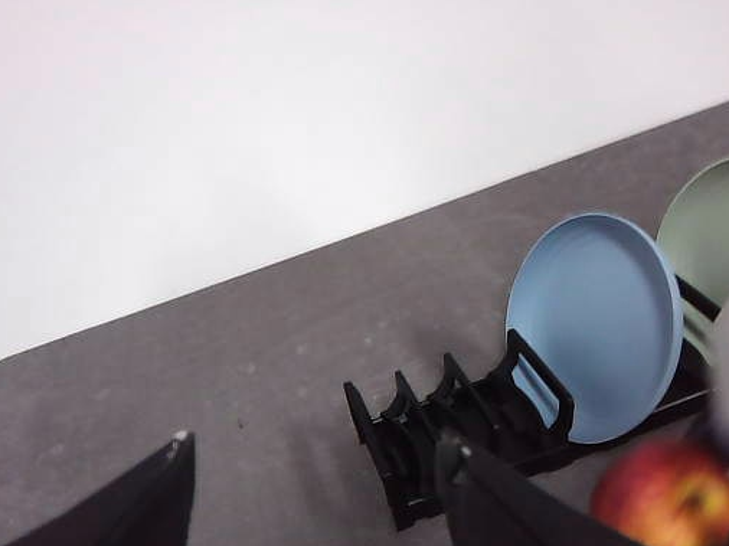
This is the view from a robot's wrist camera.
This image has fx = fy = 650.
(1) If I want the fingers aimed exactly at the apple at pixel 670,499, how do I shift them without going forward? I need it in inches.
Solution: Just 8.1 in right and 6.3 in down.
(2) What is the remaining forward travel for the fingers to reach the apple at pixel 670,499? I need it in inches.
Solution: Still 8.2 in.
